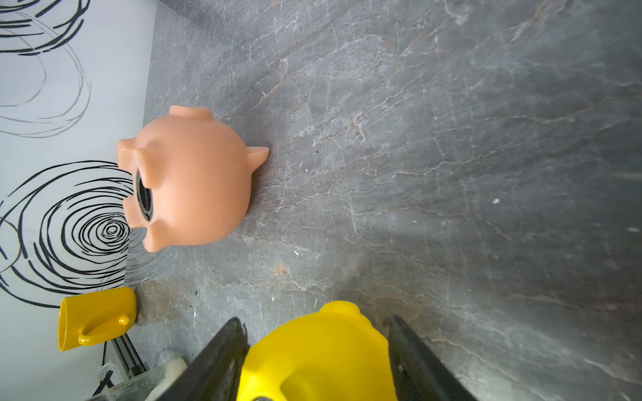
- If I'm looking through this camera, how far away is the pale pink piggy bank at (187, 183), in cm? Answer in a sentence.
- The pale pink piggy bank at (187, 183) is at a depth of 17.1 cm.
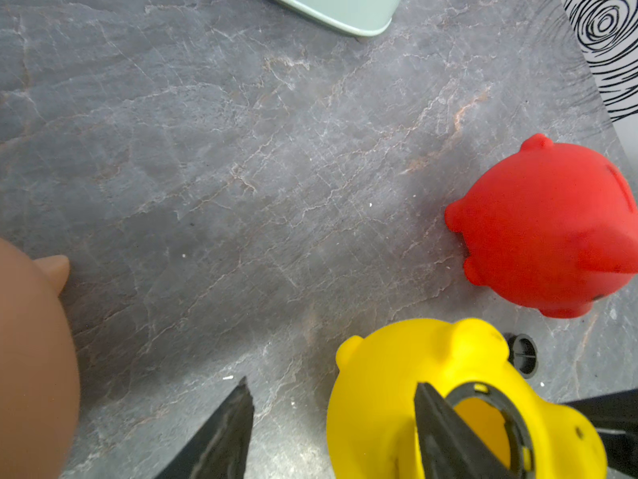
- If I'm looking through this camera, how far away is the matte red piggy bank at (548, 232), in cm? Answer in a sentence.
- The matte red piggy bank at (548, 232) is at a depth of 16.1 cm.
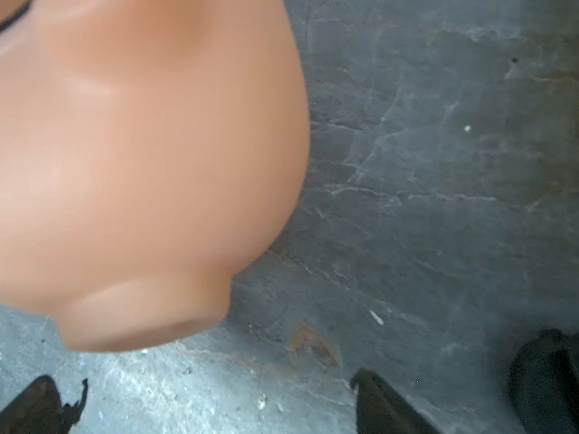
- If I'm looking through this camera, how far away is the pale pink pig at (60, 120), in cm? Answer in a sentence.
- The pale pink pig at (60, 120) is at a depth of 5.3 cm.
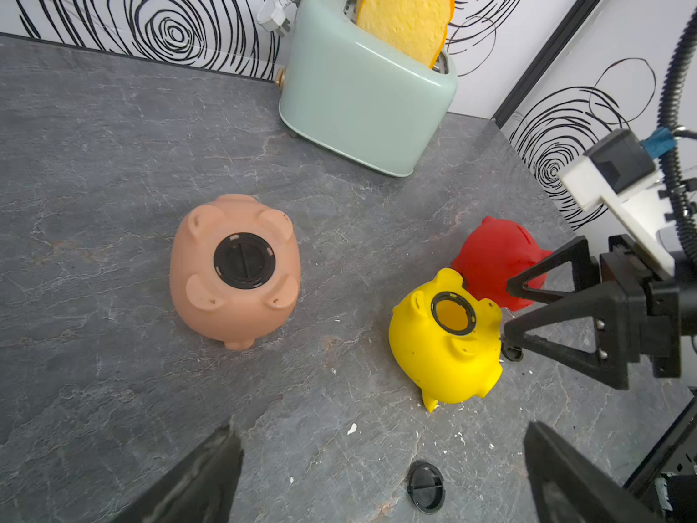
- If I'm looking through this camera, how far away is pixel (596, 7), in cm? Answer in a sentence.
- Pixel (596, 7) is at a depth of 60.5 cm.
